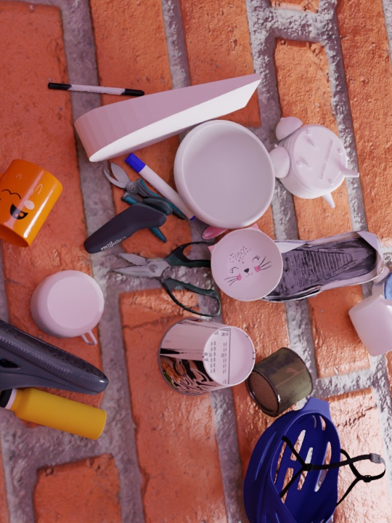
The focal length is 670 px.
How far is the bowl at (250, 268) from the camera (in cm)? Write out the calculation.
Opposite edges: (247, 227), (247, 301)
True span parallel to the image plane ≈ 11.9 cm
Span in the image = 301 − 227 = 74 px
Distance from the camera = focal length × true span ÷ span in the image = 670 × 11.9 ÷ 74 = 107.7 cm
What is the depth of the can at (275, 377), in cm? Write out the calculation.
Opposite edges: (252, 399), (305, 363)
True span parallel to the image plane ≈ 10.3 cm
Span in the image = √((305 − 252)² + (399 − 363)²) = 64 px
Distance from the camera = focal length × true span ÷ span in the image = 670 × 10.3 ÷ 64 = 107.8 cm
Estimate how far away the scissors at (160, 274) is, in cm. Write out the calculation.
Opposite edges: (120, 254), (220, 314)
True span parallel to the image plane ≈ 18.3 cm
Span in the image = √((220 − 120)² + (314 − 254)²) = 117 px
Distance from the camera = focal length × true span ÷ span in the image = 670 × 18.3 ÷ 117 = 104.8 cm
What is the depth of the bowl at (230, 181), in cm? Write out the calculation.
Opposite edges: (222, 119), (222, 228)
True span parallel to the image plane ≈ 17.8 cm
Span in the image = 228 − 119 = 109 px
Distance from the camera = focal length × true span ÷ span in the image = 670 × 17.8 ÷ 109 = 109.4 cm
